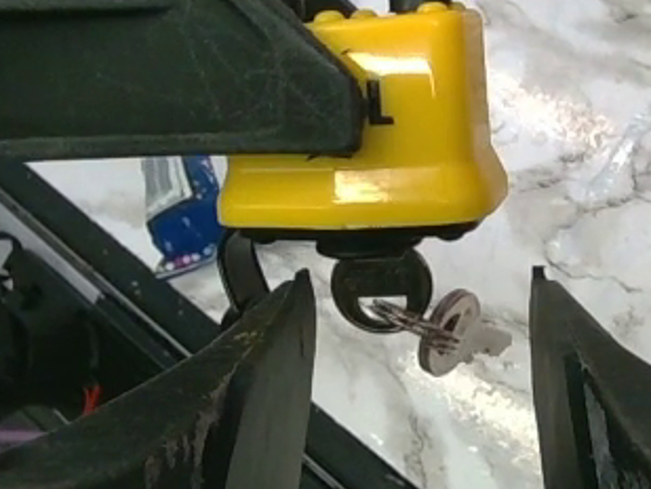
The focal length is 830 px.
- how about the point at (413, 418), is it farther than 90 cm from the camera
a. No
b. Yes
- a.
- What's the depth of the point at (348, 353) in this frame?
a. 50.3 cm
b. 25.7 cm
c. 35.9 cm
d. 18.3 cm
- a.
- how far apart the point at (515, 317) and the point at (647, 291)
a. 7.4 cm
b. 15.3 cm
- a.
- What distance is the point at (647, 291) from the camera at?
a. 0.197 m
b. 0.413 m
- b.
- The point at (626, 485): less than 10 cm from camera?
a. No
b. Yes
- b.
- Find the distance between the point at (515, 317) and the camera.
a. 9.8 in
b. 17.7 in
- b.
